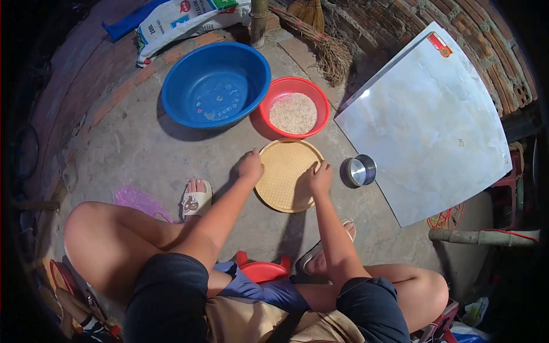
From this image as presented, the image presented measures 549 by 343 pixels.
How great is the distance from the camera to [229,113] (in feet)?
2.17

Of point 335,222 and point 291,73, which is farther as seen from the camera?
point 291,73

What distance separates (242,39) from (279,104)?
1.584 feet

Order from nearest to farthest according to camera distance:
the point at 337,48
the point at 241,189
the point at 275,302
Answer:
the point at 275,302
the point at 241,189
the point at 337,48

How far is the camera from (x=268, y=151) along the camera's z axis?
644 millimetres

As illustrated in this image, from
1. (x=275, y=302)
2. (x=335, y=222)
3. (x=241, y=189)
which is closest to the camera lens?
(x=275, y=302)

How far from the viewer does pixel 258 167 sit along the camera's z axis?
1.767 feet

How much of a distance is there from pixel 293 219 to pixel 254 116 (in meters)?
0.42

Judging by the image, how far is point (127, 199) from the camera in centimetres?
51.6

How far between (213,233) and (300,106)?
0.58 meters

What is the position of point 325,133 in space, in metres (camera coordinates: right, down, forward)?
(0.189, -0.147, 0.684)

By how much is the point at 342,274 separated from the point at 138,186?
2.520 feet

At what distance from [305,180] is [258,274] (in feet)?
1.18

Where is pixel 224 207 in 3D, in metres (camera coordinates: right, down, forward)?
(-0.124, 0.085, 0.383)

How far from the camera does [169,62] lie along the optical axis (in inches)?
23.07

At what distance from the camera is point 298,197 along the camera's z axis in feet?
2.04

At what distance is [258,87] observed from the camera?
0.63 metres

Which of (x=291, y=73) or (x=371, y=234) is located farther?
(x=291, y=73)

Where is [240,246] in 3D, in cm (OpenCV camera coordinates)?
(-13.8, 27.6, 59.0)

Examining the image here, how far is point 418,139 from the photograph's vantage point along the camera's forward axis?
0.47m

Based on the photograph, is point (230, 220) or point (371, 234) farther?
point (371, 234)

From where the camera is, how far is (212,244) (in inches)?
12.33

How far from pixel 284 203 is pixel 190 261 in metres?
0.43
